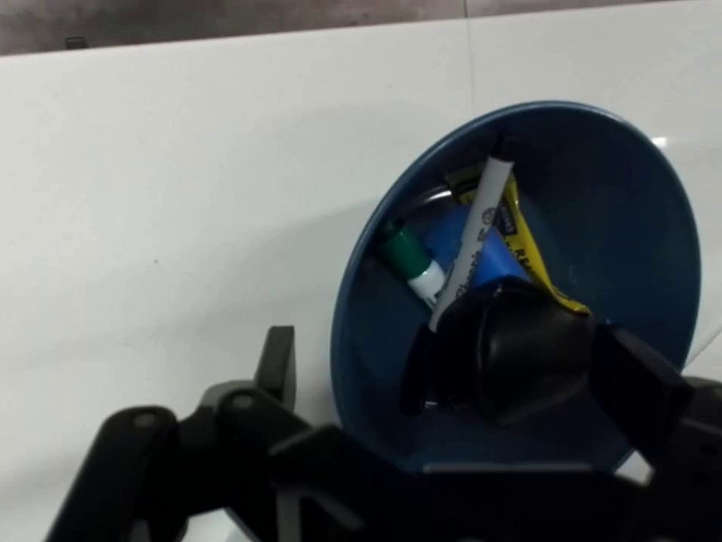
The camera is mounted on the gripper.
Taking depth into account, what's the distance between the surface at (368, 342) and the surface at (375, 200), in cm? about 6.6 cm
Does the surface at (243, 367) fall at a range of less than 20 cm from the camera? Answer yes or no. no
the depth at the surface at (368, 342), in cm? about 25.8 cm
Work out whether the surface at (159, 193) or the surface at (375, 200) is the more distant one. the surface at (375, 200)
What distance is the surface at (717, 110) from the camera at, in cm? about 32.0 cm
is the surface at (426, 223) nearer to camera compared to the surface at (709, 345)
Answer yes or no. yes
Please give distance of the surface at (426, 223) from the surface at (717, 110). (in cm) about 19.4 cm
